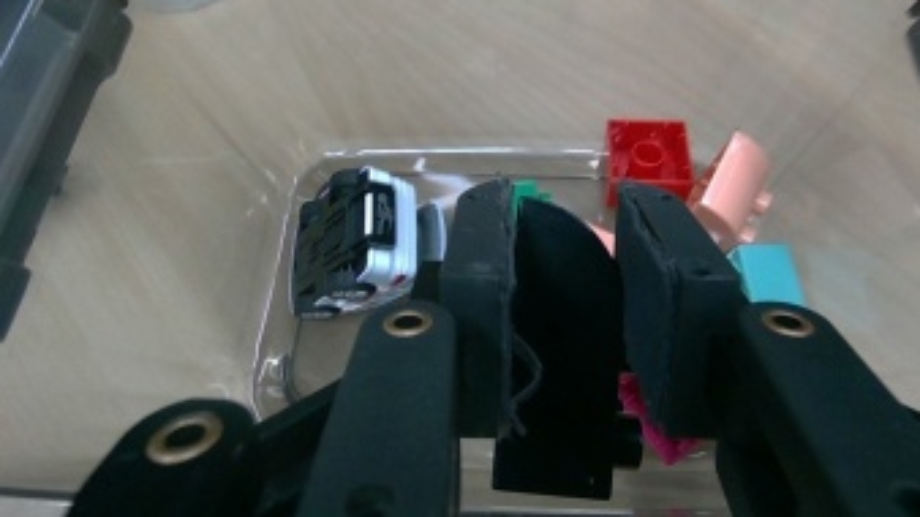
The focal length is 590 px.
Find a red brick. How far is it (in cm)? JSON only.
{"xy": [646, 156], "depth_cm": 23.6}
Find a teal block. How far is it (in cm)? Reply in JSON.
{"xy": [768, 273], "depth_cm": 20.4}
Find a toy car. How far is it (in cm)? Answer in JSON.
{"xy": [352, 238], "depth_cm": 19.1}
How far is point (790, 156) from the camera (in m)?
0.264
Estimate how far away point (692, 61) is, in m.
0.287
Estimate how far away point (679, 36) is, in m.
0.294
